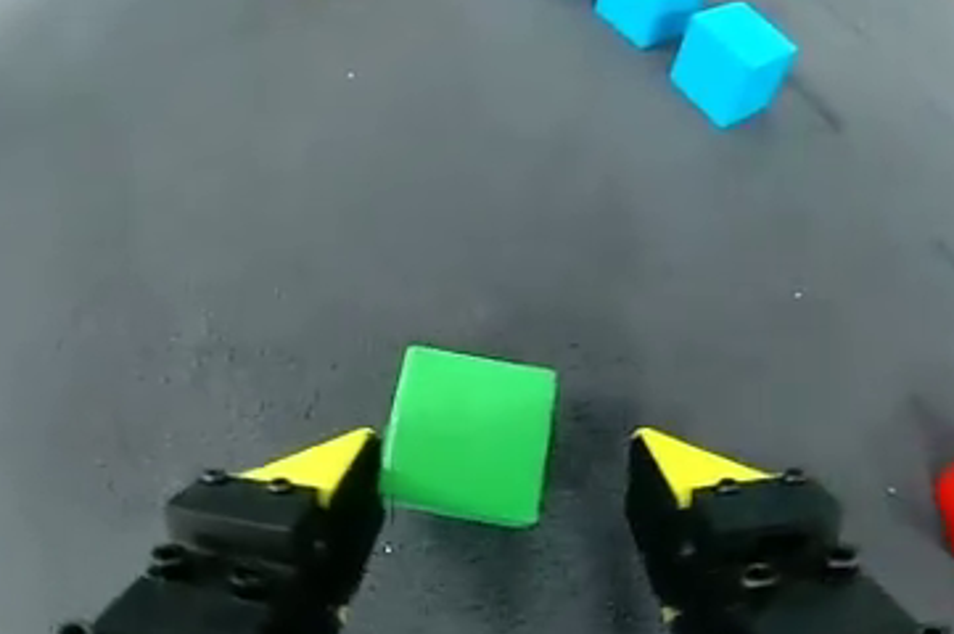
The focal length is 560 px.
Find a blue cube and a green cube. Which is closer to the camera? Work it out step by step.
Blue cube: at (733, 64), depth ≈ 16.6 cm
Green cube: at (469, 416), depth ≈ 9.5 cm
Comparison: 9.5 < 16.6
Closer: green cube
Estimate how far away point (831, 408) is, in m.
0.133
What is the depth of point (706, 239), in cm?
15.8
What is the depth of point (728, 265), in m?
0.154
